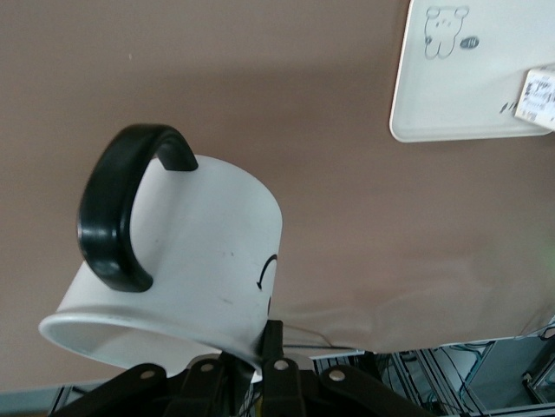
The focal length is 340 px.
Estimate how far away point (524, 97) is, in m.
0.508
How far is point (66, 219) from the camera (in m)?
0.539
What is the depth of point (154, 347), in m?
0.175
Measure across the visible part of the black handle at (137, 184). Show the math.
True span ~ 5.3 cm
Edge pixels: (101, 279), (161, 124)
Span in pixels = sqrt((161 - 101)**2 + (279 - 124)**2) = 166 px
